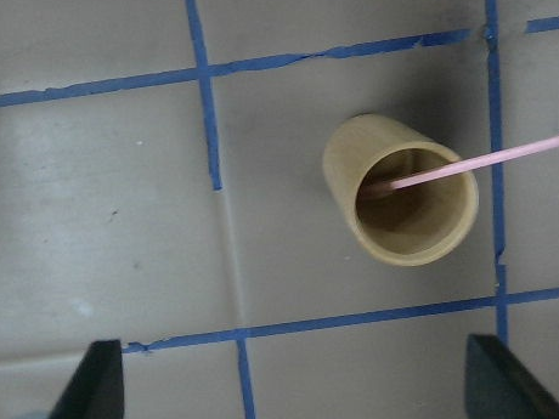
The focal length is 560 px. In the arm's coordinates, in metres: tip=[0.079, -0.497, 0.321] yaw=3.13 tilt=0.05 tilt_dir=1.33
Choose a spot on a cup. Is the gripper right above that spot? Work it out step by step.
Cup: pixel (414, 225)
Where the gripper would land: (269, 160)
Error right in the picture ~ 0.104 m
Error up in the picture ~ -0.036 m
Picture right, in the arm's axes = (cos(yaw), sin(yaw)) = (cos(3.13), sin(3.13)) = (-1.000, 0.012)
Picture up, in the arm's axes = (-sin(yaw), cos(yaw)) = (-0.012, -1.000)
Move = error right * picture right + error up * picture up = 0.104 * (-1.000, 0.012) + (-0.036) * (-0.012, -1.000) = (-0.104, 0.037) m
Goal = tip + move = (0.079, -0.497) + (-0.104, 0.037) = (-0.025, -0.460) m
Distance to move = sqrt((-0.104)**2 + 0.037**2) = 0.110 m
Lined up (within 0.02 m)? 0.110 >= 0.02, so no
